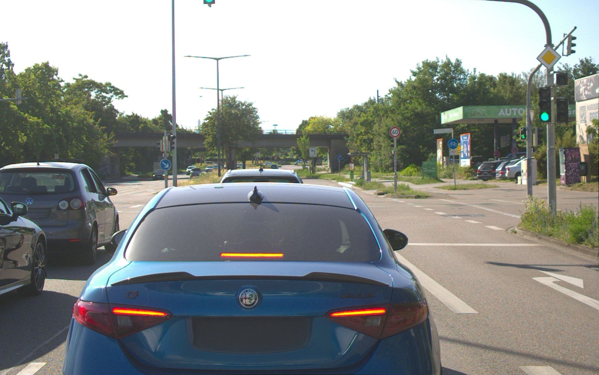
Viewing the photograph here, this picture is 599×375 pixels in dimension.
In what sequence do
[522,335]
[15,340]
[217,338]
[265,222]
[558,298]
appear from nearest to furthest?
[217,338] → [265,222] → [15,340] → [522,335] → [558,298]

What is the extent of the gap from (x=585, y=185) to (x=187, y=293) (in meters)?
51.8

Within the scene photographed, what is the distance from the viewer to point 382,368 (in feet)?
15.1

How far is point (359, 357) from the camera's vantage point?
4611mm

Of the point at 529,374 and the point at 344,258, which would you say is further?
the point at 529,374

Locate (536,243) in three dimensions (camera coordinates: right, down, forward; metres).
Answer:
(4.79, 1.19, 21.47)

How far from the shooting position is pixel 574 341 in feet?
31.7

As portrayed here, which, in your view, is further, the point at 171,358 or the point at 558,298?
the point at 558,298

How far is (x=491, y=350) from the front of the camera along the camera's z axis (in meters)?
9.04

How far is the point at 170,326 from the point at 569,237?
17.7m

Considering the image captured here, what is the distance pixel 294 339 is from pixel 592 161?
53.5m

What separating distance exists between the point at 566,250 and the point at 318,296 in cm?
1620

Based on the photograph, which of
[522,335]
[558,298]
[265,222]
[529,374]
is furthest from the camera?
[558,298]

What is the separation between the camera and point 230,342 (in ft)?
15.2

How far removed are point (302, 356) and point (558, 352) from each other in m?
4.88

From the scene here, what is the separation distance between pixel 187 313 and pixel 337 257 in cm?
83

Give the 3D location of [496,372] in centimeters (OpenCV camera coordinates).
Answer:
(151, 141, 809)

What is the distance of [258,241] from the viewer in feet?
16.0

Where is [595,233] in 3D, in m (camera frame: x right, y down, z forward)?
(5.47, 0.90, 19.62)

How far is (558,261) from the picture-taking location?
1781 centimetres

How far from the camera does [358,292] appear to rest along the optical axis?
179 inches

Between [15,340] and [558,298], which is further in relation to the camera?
[558,298]

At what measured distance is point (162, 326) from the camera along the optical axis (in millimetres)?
4622
